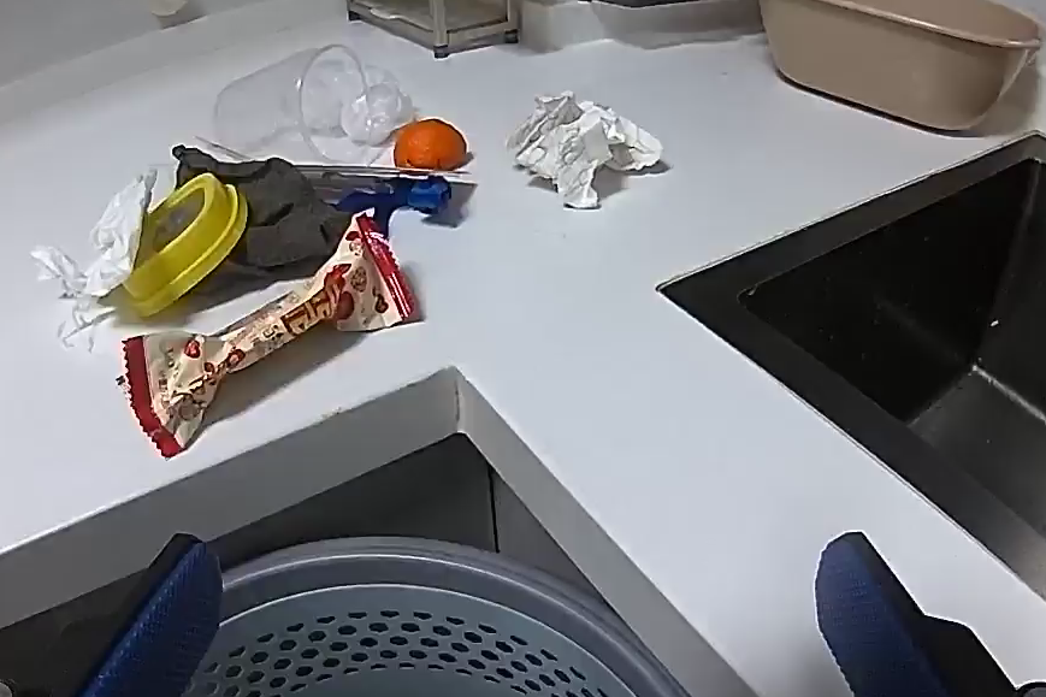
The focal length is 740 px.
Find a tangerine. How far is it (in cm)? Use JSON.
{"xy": [429, 145], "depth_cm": 40.2}
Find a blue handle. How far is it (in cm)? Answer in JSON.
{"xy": [396, 193], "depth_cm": 36.8}
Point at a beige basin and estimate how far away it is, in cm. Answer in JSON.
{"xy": [896, 40], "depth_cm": 42.2}
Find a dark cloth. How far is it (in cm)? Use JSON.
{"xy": [276, 220], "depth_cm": 33.7}
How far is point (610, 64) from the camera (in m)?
0.568
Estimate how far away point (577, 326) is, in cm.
29.8
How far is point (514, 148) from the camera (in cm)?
43.8
